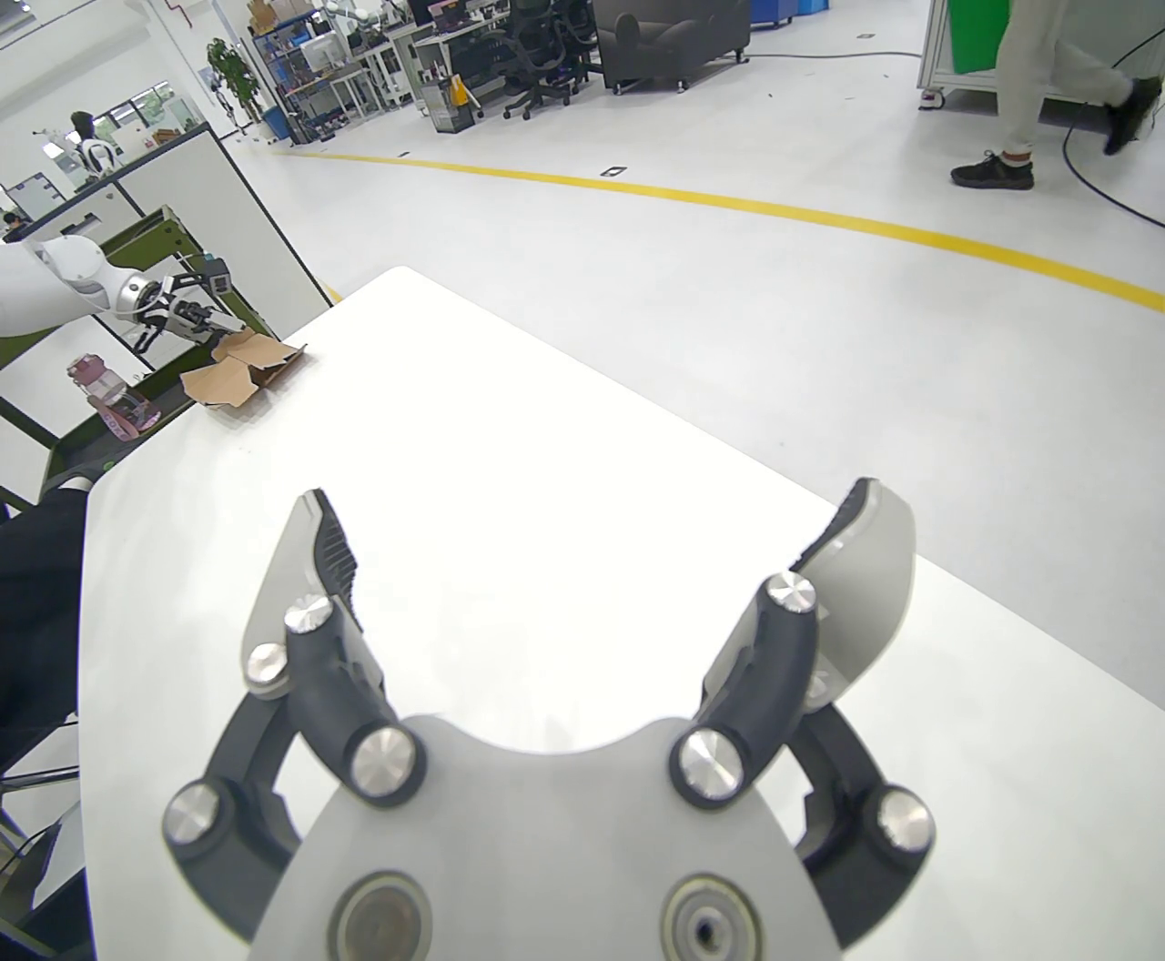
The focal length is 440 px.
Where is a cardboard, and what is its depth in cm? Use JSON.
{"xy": [248, 359], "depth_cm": 60.1}
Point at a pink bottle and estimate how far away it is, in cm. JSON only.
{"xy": [123, 409], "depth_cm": 90.0}
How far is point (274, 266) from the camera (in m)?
1.223
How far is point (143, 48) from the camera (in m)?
3.025
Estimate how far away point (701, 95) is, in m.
2.802
